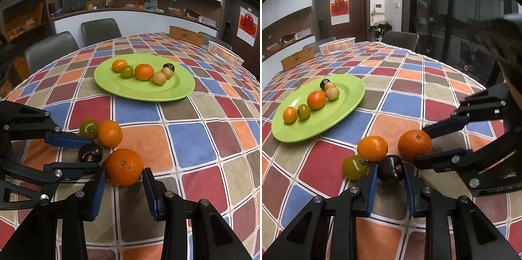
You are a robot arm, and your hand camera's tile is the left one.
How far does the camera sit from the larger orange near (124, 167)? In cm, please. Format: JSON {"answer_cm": 10.7}
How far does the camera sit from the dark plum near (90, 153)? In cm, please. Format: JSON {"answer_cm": 12.7}
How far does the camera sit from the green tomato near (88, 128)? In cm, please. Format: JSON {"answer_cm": 14.7}
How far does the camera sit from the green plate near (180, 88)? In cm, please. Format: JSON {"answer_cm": 21.5}
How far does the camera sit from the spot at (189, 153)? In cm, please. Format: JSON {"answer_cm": 15.1}
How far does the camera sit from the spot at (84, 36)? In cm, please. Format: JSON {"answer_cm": 73.8}
